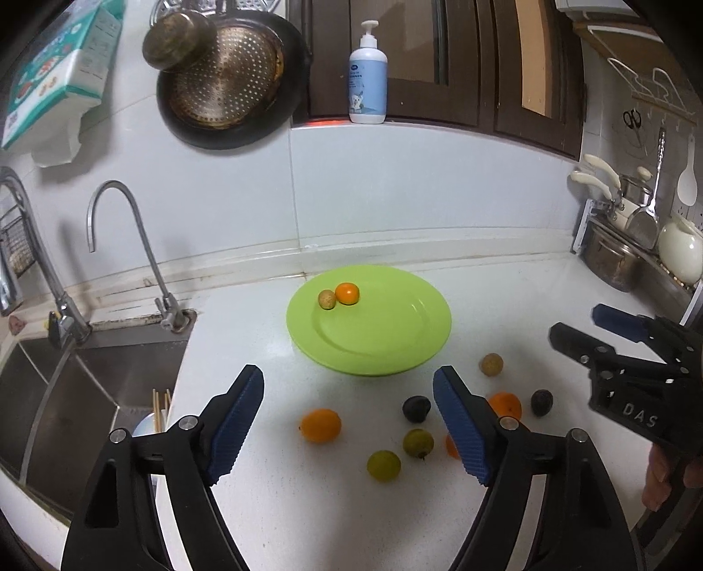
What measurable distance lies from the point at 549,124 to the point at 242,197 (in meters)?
0.709

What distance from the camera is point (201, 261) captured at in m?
0.422

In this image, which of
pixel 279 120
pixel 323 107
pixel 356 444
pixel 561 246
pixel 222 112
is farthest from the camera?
pixel 561 246

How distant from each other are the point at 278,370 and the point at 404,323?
0.173 meters

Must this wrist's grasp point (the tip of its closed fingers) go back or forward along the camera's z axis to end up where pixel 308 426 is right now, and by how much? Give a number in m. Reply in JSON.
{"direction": "forward", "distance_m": 0.088}

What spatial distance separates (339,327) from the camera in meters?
0.352

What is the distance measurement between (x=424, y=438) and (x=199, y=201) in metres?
0.440

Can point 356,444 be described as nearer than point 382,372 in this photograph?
Yes

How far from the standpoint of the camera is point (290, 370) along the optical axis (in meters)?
0.302

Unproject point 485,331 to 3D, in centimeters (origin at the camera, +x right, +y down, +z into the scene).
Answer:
(19.2, 4.8, 34.3)

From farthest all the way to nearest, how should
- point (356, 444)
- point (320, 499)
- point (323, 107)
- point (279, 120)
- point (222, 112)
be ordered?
point (323, 107) > point (279, 120) > point (222, 112) > point (356, 444) > point (320, 499)

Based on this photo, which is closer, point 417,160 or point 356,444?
point 356,444

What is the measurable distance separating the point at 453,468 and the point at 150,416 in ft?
1.115

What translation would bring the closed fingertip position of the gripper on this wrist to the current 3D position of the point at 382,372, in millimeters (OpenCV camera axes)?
(37, 44, 147)

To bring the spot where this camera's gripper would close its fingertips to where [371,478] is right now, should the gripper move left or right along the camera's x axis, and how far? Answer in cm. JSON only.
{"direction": "right", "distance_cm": 2.1}

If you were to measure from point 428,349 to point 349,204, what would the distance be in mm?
259

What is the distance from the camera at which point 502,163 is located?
16.16 inches

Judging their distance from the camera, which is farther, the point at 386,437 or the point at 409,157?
the point at 409,157

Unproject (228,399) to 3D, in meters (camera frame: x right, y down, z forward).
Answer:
(-0.042, 0.036, 0.083)

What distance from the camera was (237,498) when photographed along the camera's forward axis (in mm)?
176

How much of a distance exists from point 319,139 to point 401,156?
13.4 cm

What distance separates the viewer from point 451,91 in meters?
0.374

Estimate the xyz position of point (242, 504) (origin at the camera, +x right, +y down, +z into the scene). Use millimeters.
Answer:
(-93, 182, 173)

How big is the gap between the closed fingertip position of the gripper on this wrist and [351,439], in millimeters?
143

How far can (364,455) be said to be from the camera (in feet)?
0.716

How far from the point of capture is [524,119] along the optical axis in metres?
0.409

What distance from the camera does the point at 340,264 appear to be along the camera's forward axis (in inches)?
18.43
